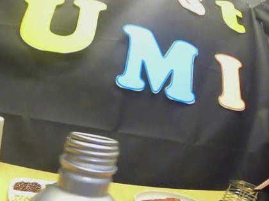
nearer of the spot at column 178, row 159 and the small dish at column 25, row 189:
the small dish at column 25, row 189
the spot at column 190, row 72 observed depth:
32.2 inches
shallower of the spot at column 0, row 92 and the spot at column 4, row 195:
the spot at column 4, row 195
